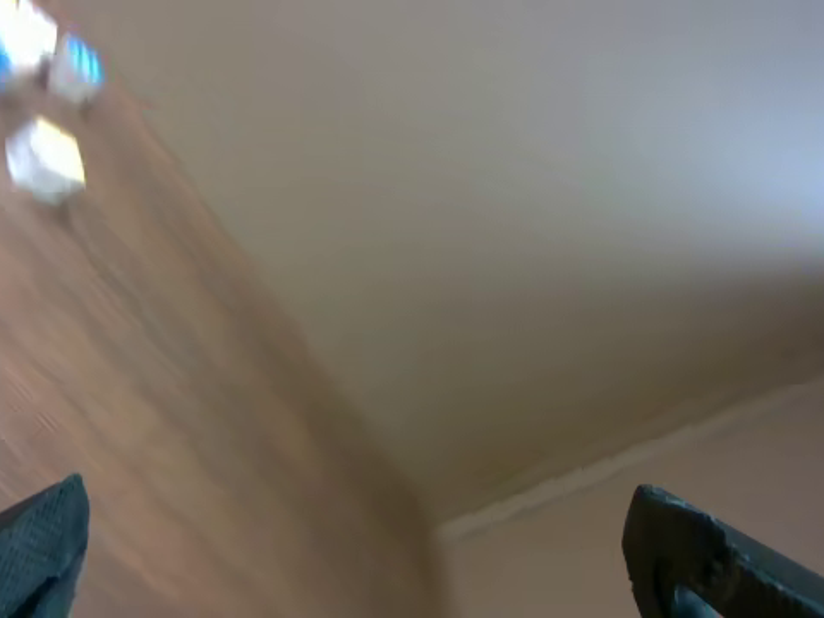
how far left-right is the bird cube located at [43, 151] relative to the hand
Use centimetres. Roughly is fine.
left: 19 cm
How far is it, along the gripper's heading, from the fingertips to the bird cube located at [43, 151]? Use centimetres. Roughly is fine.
27 cm
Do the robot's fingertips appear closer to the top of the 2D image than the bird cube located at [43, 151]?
no
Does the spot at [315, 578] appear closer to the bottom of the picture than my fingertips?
yes
